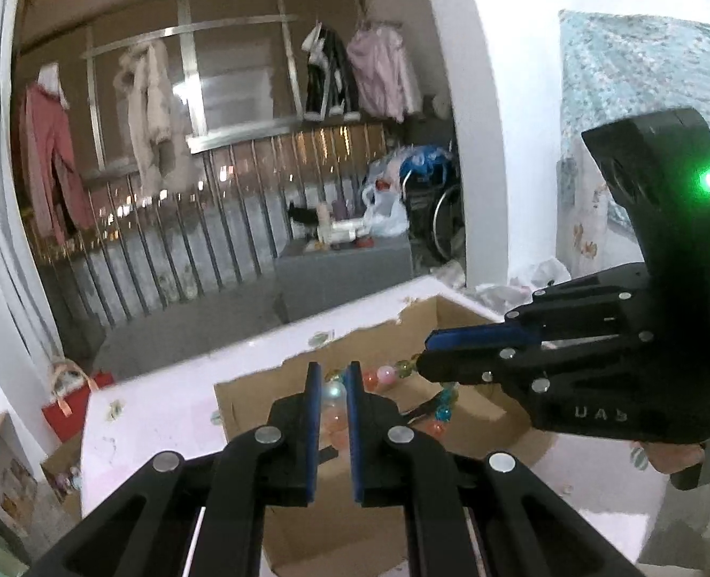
Point column 83, row 470 nearer to the lens than point column 511, row 381? (Y/N)
=> N
Point column 128, row 74 nearer to the lens than point column 80, row 200? (Y/N)
=> Y
Point column 188, row 469 nearer to the lens than point column 138, row 113? (Y/N)
=> Y
Please estimate how far point column 128, row 74 lies from point column 554, row 69.
=> 230.0 cm
Estimate how far from the lens point column 554, row 69 is.
=> 121.0 cm
Estimate, in the real 3D scene, the distance from point column 138, row 113 to point column 188, row 469.
=> 171.6 cm
How far are point column 80, row 200 and point column 83, row 470 from each other?
=> 183.3 cm
